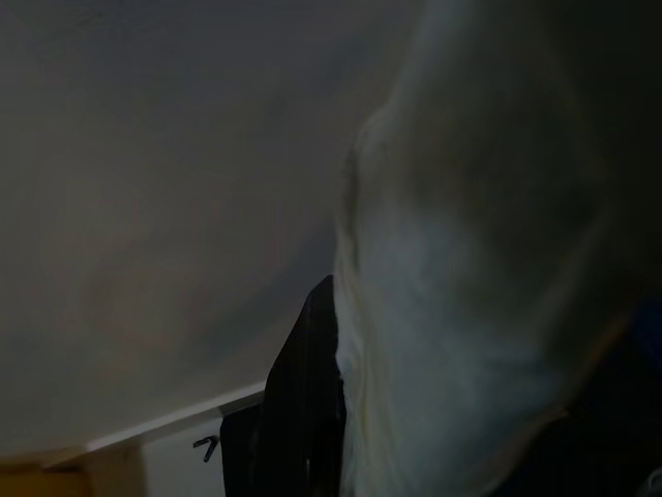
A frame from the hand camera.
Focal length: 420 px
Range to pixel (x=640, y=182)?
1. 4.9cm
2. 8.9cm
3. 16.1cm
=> 3
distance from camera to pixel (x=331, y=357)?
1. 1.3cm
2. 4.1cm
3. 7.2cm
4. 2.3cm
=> 3
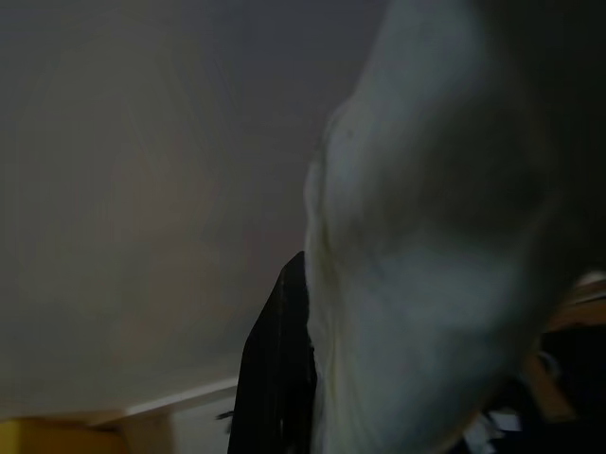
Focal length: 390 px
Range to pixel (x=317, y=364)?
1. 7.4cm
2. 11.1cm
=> 1
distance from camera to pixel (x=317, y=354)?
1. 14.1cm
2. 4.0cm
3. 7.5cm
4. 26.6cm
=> 3
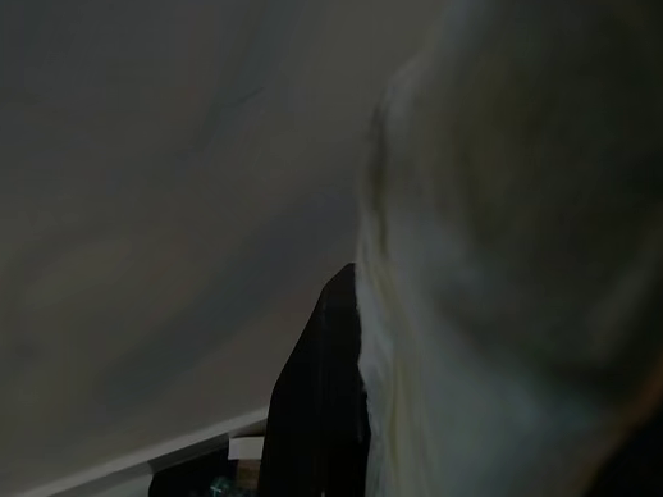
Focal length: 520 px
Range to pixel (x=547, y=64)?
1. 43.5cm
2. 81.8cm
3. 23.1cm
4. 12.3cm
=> 4
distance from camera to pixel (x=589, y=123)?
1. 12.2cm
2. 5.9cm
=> 1
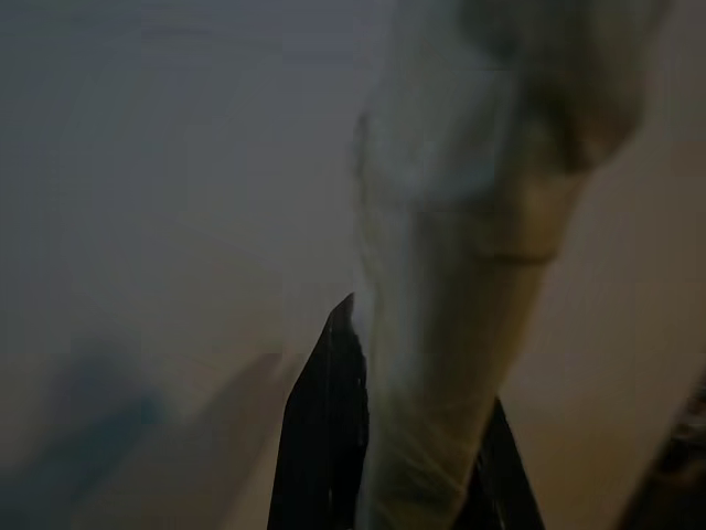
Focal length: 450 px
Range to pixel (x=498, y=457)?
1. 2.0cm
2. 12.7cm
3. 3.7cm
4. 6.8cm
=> 4
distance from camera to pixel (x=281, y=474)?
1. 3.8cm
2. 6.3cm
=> 2
